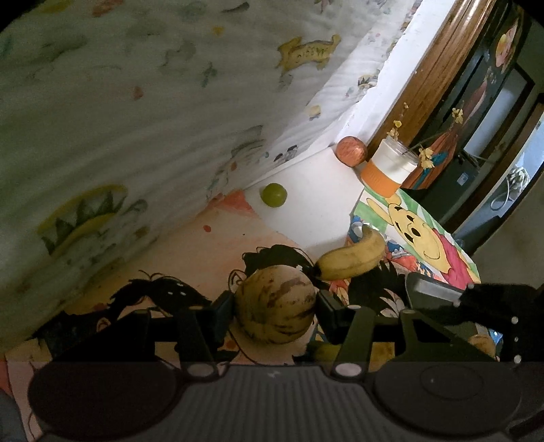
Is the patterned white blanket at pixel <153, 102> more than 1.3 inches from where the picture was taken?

Yep.

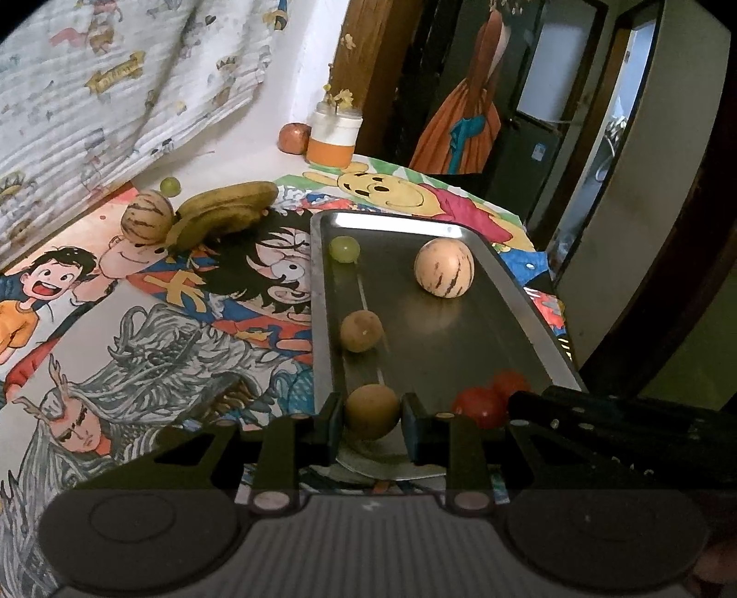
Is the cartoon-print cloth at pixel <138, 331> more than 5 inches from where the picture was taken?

Yep.

